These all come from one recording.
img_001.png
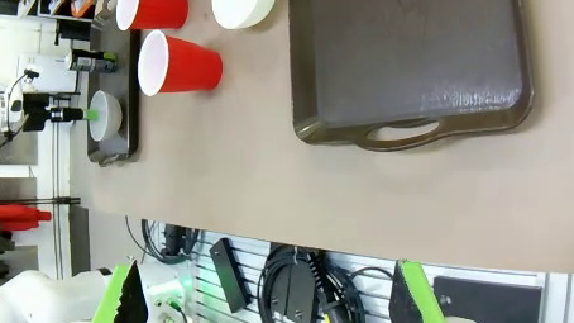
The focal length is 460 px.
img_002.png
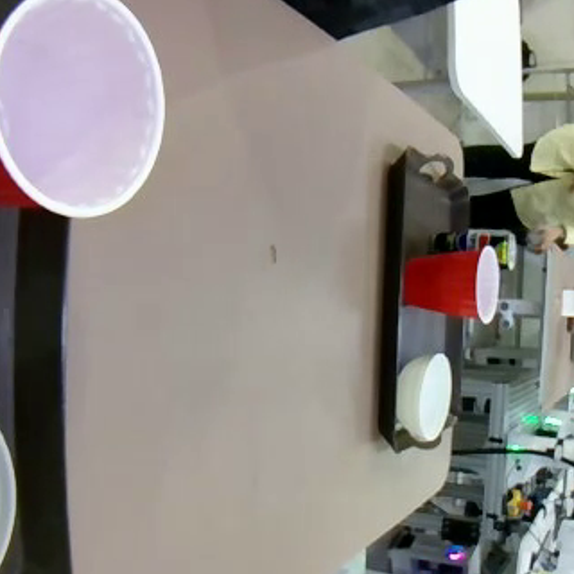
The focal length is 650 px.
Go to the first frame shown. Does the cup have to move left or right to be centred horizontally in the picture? right
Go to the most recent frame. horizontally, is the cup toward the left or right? right
